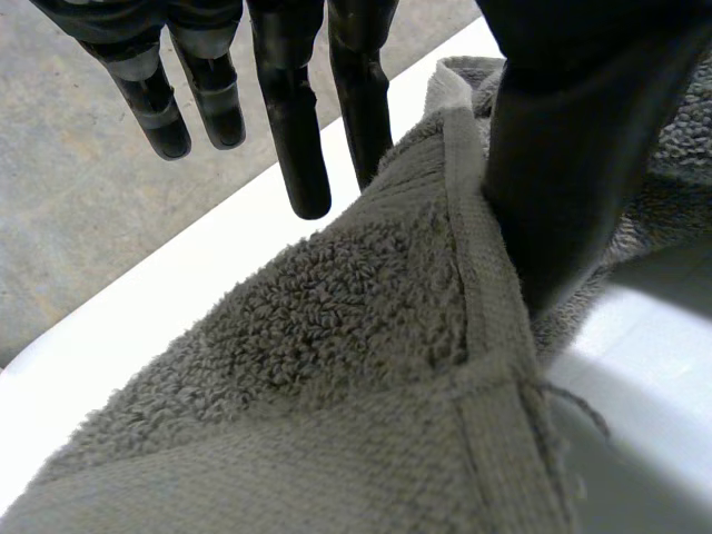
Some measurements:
What's the distance to point column 116, row 251 from the camera position? A rough figure will do.
Roughly 22 inches.

How far is it from point column 108, row 91 over to point column 101, row 255? A rough figure will do.
Roughly 8 inches.

please estimate depth for point column 109, row 292
A rough figure will do.
Roughly 22 inches.

Along the viewing direction, how far away is point column 29, row 224? A rough figure will do.
Around 21 inches.

what is distance between point column 29, row 224 and point column 109, row 292
A rough figure will do.
Roughly 5 inches in a straight line.

What distance separates point column 101, row 255 from the camera? A rough figure will do.
Roughly 22 inches.

